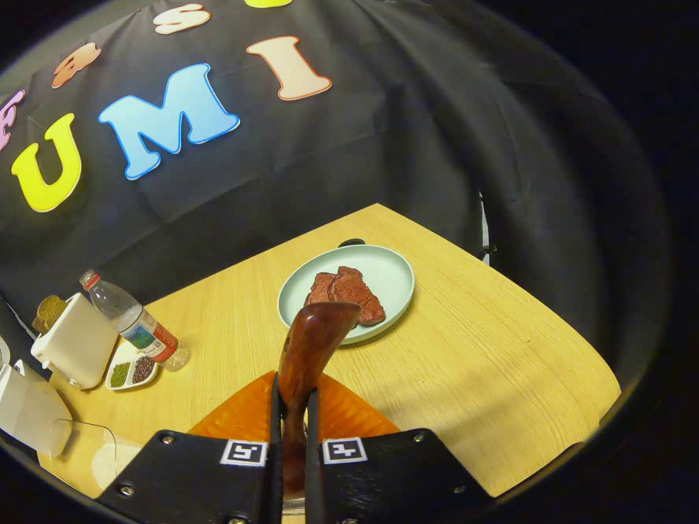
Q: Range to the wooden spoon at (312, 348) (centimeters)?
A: Its depth is about 9.3 cm.
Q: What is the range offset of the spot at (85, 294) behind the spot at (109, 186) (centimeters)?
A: 6.5 cm behind.
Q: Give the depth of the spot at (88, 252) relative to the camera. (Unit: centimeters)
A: 45.1 cm or so.
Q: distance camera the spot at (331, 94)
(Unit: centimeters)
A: Close to 54.9 cm.
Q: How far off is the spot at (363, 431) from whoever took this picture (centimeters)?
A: The camera is 7.9 cm from the spot at (363, 431).
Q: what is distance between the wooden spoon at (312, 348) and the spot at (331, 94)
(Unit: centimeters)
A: Roughly 71.7 cm in a straight line.
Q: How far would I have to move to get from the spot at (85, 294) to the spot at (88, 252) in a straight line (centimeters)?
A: Around 19.2 cm, point to point.
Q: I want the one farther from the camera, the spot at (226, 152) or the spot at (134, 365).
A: Probably the spot at (226, 152).
